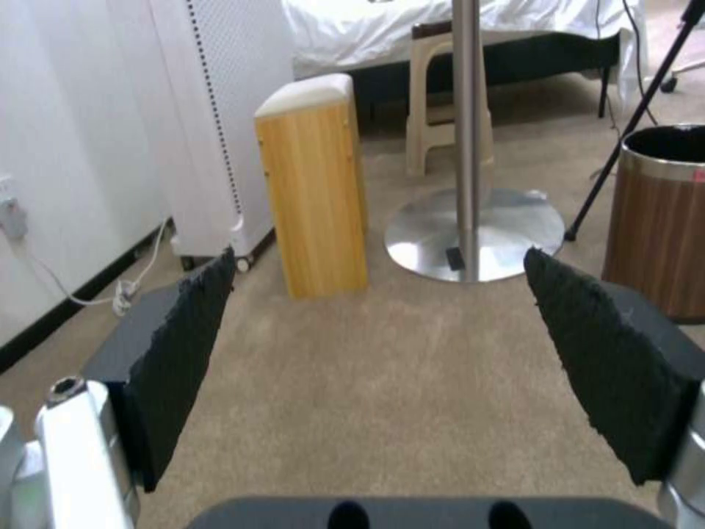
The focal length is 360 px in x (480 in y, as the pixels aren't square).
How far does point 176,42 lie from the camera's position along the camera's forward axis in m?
1.017

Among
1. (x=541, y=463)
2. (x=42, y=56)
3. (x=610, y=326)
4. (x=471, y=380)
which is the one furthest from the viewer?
(x=42, y=56)

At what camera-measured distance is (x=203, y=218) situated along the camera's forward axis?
1.228 metres

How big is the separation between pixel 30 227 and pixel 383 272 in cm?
113.6

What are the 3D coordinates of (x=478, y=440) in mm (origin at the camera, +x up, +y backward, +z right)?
(-236, -629, 225)

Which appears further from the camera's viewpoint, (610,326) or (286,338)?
(286,338)

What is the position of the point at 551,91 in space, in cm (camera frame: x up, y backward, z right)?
(86.8, -238.0, 135.1)

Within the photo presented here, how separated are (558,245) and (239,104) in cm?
104.3

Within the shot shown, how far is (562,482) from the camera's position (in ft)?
1.811

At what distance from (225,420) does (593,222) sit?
3.713 ft

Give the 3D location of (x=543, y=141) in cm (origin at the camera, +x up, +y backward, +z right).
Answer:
(44.5, -172.2, 93.3)

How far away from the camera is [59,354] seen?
1.066 meters

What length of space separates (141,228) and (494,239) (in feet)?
4.644

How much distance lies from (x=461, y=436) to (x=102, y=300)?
4.211 ft

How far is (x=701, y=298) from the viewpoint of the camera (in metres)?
0.706

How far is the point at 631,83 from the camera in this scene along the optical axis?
1.731 metres

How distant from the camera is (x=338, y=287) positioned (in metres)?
1.048

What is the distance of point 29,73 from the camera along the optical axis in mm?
1150

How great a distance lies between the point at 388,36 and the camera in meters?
2.053

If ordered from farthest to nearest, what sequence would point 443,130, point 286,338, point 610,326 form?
point 443,130 > point 286,338 > point 610,326

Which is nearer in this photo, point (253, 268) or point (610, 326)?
point (610, 326)

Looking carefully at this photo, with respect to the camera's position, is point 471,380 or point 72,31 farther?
point 72,31

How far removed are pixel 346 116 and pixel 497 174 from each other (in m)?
0.904
